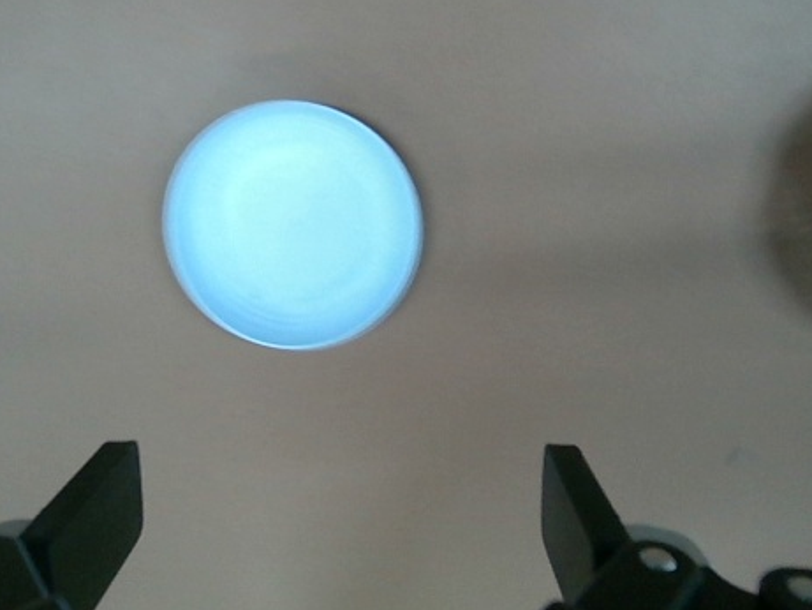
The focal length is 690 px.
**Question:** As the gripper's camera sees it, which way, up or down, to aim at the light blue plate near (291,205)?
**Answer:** Up

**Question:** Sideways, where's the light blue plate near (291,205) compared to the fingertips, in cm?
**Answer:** Left 6.5 centimeters

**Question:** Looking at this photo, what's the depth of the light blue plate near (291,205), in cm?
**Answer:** About 55.3 centimeters

